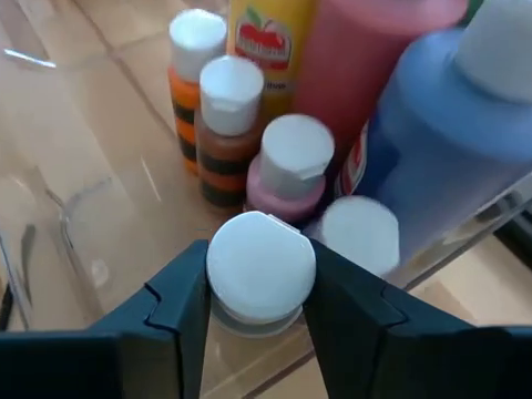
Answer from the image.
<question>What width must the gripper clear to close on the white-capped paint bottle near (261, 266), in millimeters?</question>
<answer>26 mm</answer>
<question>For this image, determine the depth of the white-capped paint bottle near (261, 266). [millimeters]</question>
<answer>85 mm</answer>
